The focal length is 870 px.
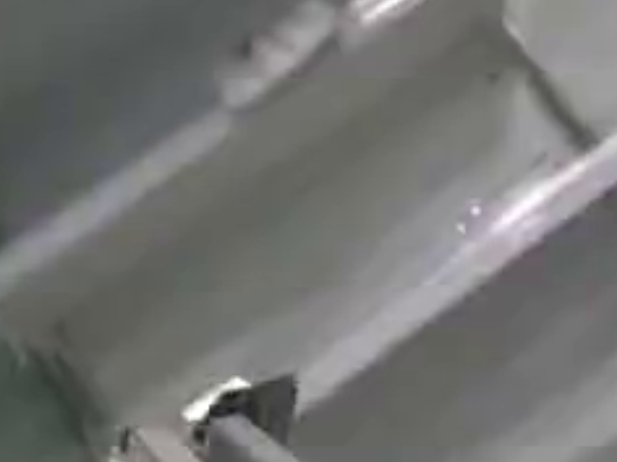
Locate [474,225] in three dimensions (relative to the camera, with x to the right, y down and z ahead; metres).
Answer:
(0.277, -0.009, 1.409)

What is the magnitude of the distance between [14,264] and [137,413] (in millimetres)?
400

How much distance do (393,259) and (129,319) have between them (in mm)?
440

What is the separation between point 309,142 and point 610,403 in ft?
2.084

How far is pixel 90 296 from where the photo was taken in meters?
1.420

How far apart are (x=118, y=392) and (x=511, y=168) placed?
73.5 cm

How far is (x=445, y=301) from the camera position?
1.012 m

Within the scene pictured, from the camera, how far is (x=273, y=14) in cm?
156.8

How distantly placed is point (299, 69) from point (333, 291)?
46.0 cm

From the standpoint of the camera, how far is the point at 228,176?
1.304 metres

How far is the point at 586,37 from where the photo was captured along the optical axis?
1117mm

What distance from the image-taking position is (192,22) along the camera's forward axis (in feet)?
5.181

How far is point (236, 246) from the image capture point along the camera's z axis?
1.464m

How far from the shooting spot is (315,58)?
1.088m

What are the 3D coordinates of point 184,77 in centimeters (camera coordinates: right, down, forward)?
(-21.5, -27.6, 156.5)

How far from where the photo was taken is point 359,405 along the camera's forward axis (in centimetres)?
136.9

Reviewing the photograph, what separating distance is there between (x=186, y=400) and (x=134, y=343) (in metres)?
0.128

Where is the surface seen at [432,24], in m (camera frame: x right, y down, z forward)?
(0.182, -0.300, 1.227)
